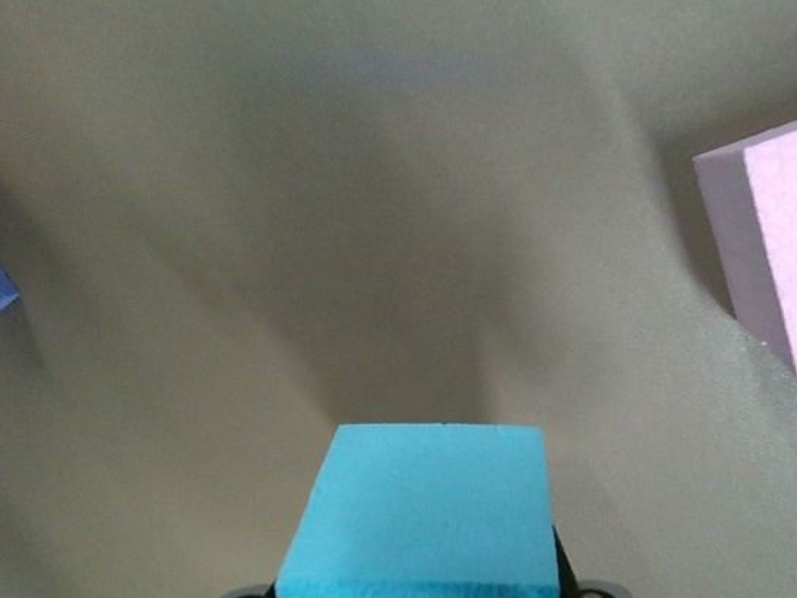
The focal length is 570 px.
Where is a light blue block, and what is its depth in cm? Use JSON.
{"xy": [417, 582], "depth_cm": 11.0}
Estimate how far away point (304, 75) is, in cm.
20.5
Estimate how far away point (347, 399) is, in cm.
24.0
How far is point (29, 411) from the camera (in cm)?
27.8
